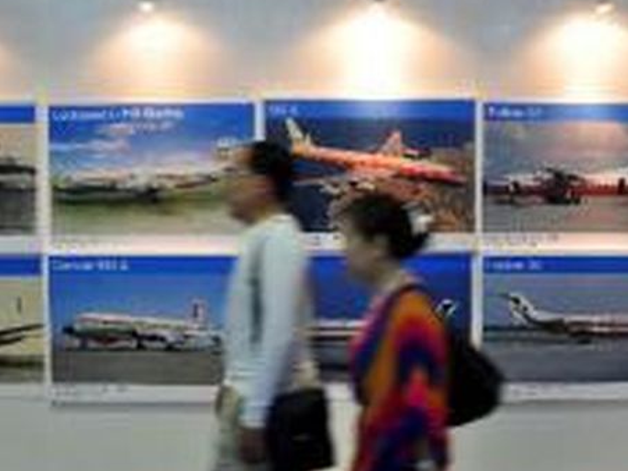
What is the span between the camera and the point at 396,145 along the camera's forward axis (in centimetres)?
493

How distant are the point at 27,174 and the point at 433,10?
187 cm

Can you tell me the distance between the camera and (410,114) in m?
4.92

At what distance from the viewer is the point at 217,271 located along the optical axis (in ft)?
16.3

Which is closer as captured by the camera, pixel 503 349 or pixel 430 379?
pixel 430 379

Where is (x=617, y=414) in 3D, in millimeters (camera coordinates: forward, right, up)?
(5107, 1326, -782)

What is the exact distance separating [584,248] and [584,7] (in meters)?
1.02

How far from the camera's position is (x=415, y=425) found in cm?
274

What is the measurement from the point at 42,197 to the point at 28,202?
0.07m

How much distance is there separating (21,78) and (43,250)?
74 cm

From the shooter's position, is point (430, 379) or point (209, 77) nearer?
point (430, 379)

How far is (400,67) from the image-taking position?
16.2 ft

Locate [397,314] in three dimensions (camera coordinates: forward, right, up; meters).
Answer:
(2.77, 0.20, -0.19)

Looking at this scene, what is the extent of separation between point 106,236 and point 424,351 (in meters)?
2.52

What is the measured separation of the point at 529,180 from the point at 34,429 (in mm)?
2413

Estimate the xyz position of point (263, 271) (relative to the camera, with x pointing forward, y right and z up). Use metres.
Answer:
(3.21, -0.14, -0.10)

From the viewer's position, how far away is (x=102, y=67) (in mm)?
4934

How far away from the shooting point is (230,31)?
4.92 meters

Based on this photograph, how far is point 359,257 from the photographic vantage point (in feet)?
9.44

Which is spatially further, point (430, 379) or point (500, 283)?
point (500, 283)

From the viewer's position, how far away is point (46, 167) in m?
4.95
